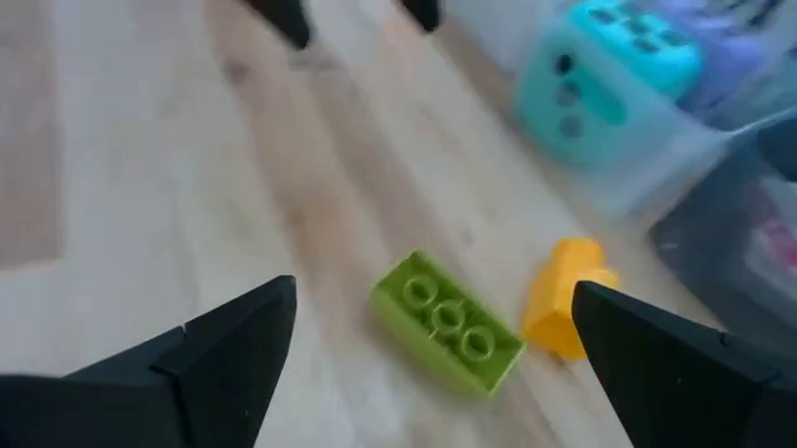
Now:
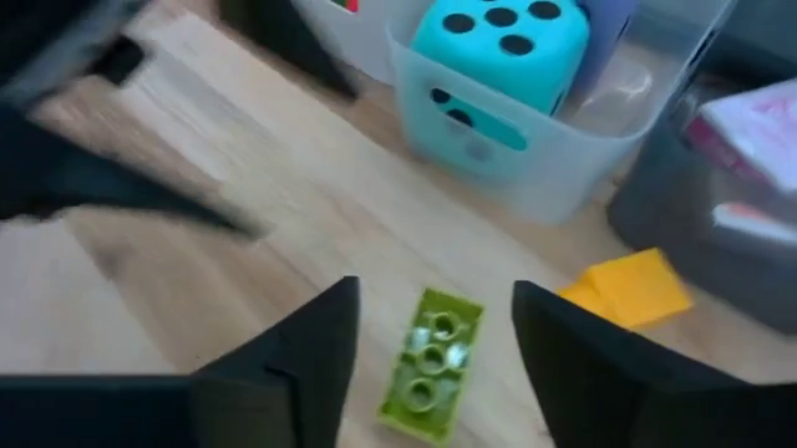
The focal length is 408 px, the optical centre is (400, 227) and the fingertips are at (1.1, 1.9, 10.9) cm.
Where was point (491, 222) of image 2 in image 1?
[559, 197]
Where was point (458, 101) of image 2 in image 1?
[581, 69]
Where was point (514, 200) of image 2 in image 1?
[587, 184]
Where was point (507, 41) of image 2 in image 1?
[637, 42]
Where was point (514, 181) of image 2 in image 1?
[594, 166]
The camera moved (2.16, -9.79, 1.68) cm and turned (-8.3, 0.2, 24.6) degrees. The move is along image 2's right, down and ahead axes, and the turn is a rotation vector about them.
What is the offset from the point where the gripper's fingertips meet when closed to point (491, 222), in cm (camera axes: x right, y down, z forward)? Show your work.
In image 1: (559, 197)
Lens distortion: small
With the camera's turn undone = (559, 197) rotated by (8.3, -0.2, -24.6) degrees = (522, 72)
Parallax in y = 72 − 222 = -150 px
Pixels from centre = 72 − 227 = -155 px
Depth = (focal length × move down − pixels from centre × move ahead) / parallax = (408 × (-9.79) − (-155) × 1.68) / (-150) = (-3994.32 − (-260.4)) / (-150) = -3733.92 / (-150) = 24.9 cm
Right of the camera = (x − centre x) × depth / focal length = (491 − 400) × 24.9 / 408 = 5.6 cm
Down from the camera = (y − centre y) × depth / focal length = (222 − 227) × 24.9 / 408 = -0.3 cm
Offset = (right, down, depth) − fingertips = (5.6, -0.3, 24.9) − (1.1, 1.9, 10.9) = (4.5, -2.2, 14.0) cm
Would the fingertips close on that exact spot? no
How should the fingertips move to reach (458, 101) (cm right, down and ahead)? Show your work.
In image 1: (581, 69)
Lens distortion: small
With the camera's turn undone = (581, 69) rotated by (8.3, -0.2, -24.6) degrees = (492, -70)
Parallax in y = -70 − 101 = -171 px
Pixels from centre = -70 − 227 = -297 px
Depth = (focal length × move down − pixels from centre × move ahead) / parallax = (408 × (-9.79) − (-297) × 1.68) / (-171) = (-3994.32 − (-498.96)) / (-171) = -3495.36 / (-171) = 20.4 cm
Right of the camera = (x − centre x) × depth / focal length = (458 − 400) × 20.4 / 408 = 2.9 cm
Down from the camera = (y − centre y) × depth / focal length = (101 − 227) × 20.4 / 408 = -6.3 cm
Offset = (right, down, depth) − fingertips = (2.9, -6.3, 20.4) − (1.1, 1.9, 10.9) = (1.8, -8.2, 9.5) cm
Would the fingertips close on that exact spot? no
